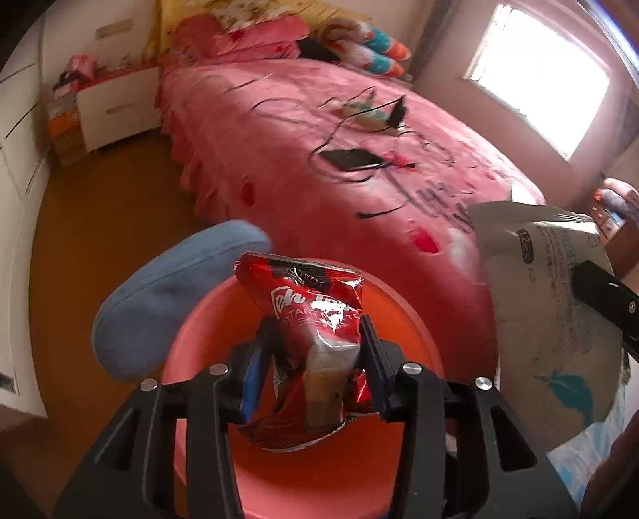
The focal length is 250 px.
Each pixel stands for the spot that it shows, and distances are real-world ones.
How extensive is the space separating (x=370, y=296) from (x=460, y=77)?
2.982m

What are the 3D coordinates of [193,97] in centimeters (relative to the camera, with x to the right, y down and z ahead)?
(-39.0, -52.1, 57.9)

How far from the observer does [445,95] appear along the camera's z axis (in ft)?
6.525

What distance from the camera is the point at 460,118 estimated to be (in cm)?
200.7

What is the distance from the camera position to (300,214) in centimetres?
34.4

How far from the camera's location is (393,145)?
0.533 meters

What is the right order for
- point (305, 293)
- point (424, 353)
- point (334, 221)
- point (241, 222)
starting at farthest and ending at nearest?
point (334, 221) → point (241, 222) → point (424, 353) → point (305, 293)

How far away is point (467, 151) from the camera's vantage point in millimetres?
724

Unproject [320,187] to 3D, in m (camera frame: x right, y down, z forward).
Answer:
(0.007, -0.106, 0.342)

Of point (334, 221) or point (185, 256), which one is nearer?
point (185, 256)

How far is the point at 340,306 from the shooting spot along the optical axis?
113 mm

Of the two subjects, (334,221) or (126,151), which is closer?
(334,221)

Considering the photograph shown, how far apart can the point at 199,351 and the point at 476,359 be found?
287 millimetres

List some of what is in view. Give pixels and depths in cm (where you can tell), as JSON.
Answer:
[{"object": "red instant milk tea packet", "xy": [308, 296], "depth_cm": 11.2}, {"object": "crumpled grey packet", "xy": [539, 319]}, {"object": "salmon-pink bin", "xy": [200, 339], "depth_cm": 15.2}, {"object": "black phone", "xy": [352, 158], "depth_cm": 41.4}, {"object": "pink blanket", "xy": [320, 180], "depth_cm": 34.8}, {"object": "blue padded cushion", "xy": [172, 304], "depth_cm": 20.7}]

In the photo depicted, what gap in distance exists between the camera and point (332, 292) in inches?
4.86

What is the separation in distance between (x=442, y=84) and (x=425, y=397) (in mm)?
3094

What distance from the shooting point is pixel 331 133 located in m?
0.470

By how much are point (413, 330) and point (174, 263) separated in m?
0.230
